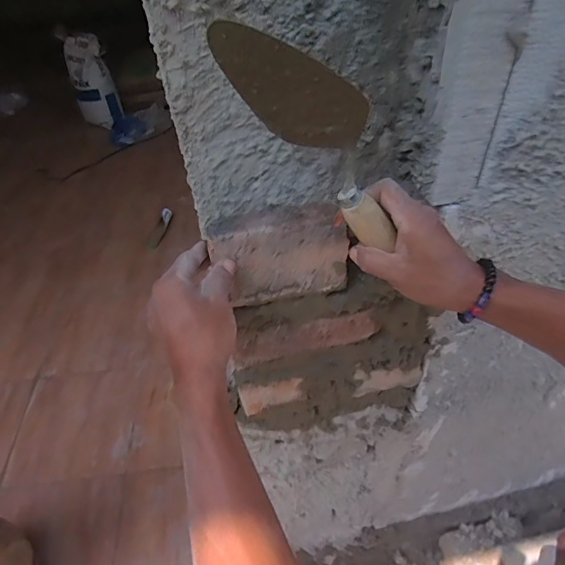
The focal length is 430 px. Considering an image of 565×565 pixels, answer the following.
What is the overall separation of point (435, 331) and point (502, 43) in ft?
1.10

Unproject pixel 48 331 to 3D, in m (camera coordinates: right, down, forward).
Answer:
(-0.888, 0.186, 1.646)

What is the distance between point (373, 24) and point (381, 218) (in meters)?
0.15

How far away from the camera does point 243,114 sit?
382 millimetres

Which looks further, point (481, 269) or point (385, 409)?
point (385, 409)

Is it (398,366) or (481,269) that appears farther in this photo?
(398,366)

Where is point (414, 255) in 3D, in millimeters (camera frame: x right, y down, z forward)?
(110, -22, 359)

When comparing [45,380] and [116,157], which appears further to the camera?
[116,157]

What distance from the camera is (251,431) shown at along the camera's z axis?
25.77 inches

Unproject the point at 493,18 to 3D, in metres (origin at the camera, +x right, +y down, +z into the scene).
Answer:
(0.147, -0.184, 0.302)

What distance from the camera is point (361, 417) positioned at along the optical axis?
68.0 centimetres

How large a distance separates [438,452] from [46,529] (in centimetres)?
104.2

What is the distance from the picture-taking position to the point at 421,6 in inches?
13.29

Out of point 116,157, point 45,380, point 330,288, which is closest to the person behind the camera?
point 330,288

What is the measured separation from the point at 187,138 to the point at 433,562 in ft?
4.03

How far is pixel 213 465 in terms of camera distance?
30.5cm

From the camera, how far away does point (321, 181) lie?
439 mm

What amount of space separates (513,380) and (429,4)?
1.821 feet

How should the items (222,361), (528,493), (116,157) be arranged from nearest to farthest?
(222,361) → (528,493) → (116,157)

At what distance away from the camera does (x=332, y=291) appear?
47.3cm

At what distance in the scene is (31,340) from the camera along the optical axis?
160.8cm

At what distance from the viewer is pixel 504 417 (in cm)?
77.0

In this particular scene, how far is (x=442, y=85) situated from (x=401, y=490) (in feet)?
2.76
